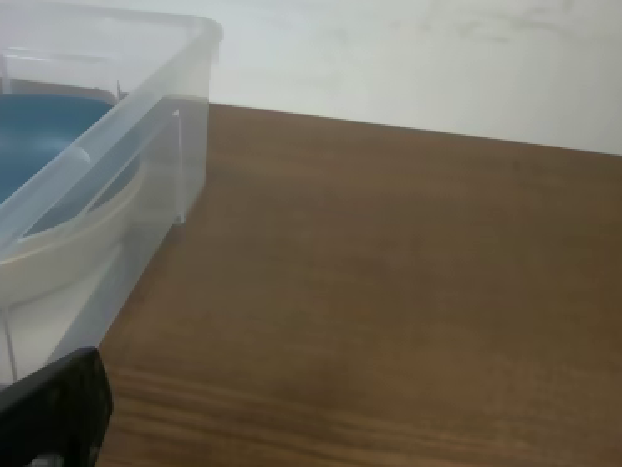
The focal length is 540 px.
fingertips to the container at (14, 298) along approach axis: 12.7 centimetres
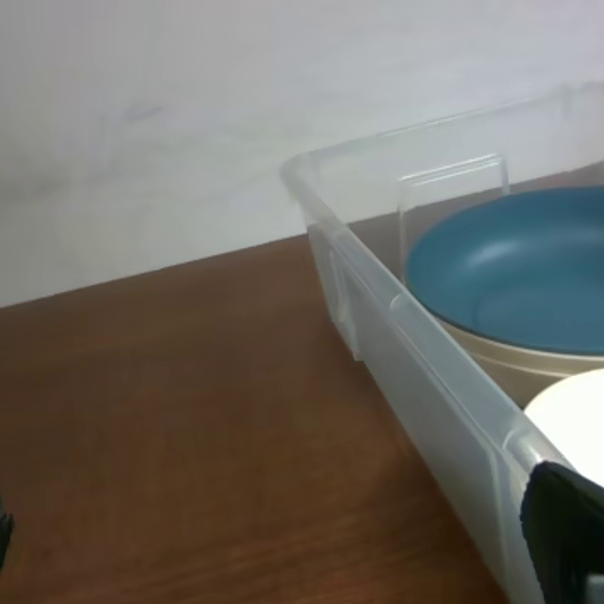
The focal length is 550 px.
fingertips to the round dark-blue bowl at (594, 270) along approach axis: 28.8 centimetres
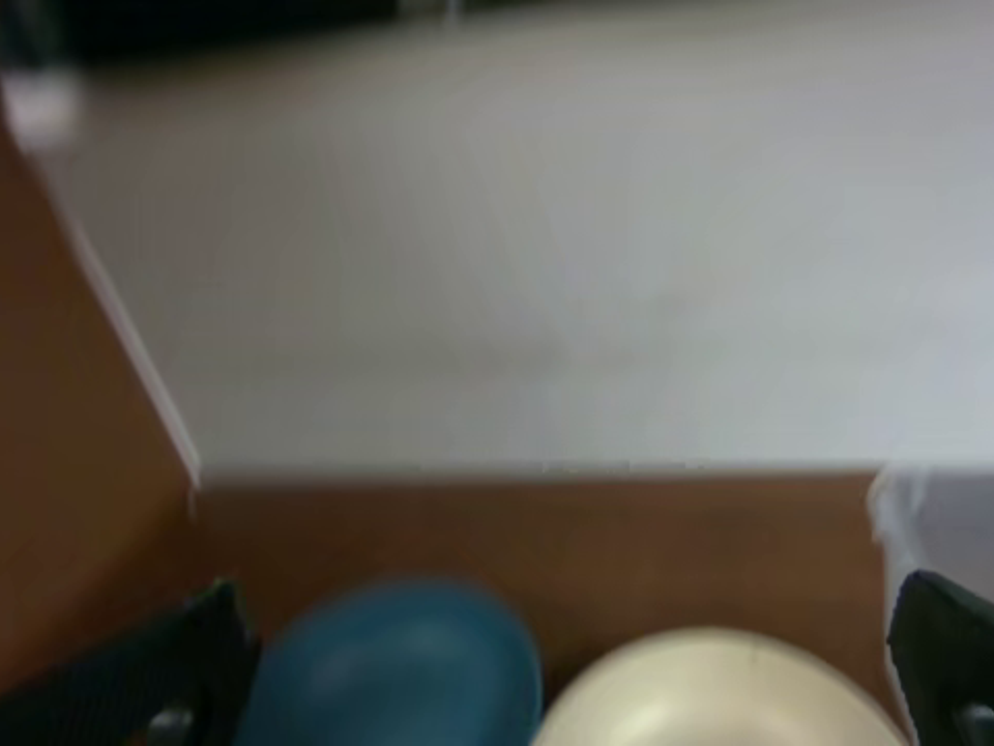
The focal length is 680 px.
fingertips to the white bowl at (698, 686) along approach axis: 21.9 centimetres
